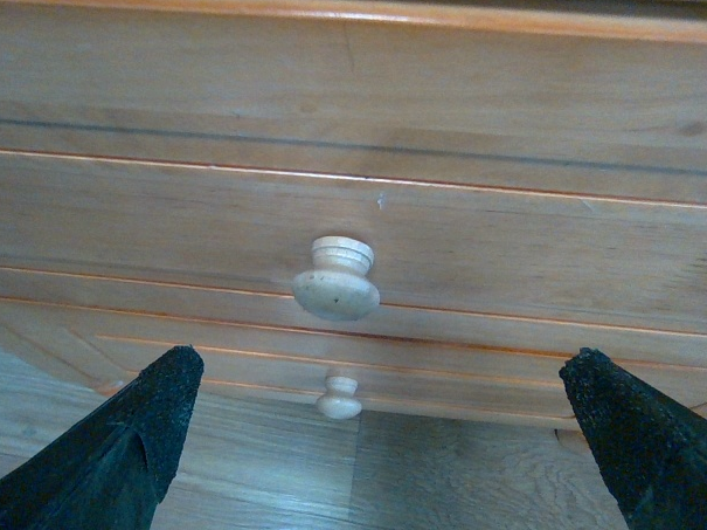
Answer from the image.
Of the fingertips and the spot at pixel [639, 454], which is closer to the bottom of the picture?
The spot at pixel [639, 454].

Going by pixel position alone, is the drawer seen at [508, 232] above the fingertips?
Yep.

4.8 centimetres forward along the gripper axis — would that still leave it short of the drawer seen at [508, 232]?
Nope.

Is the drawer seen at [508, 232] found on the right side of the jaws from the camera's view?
Yep.

